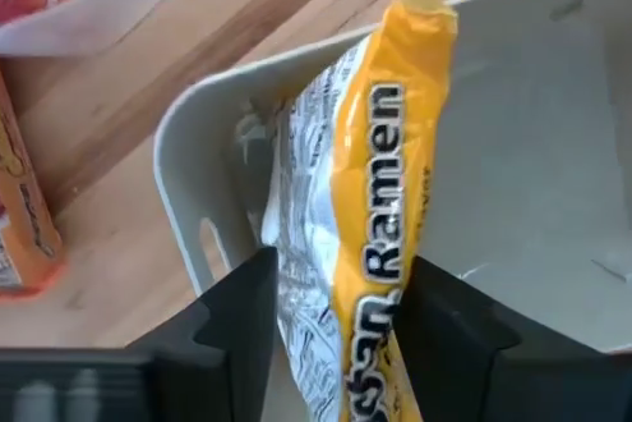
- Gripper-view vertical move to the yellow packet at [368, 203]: up
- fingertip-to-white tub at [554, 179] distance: 5.7in
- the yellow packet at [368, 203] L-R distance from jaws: 0.1in right
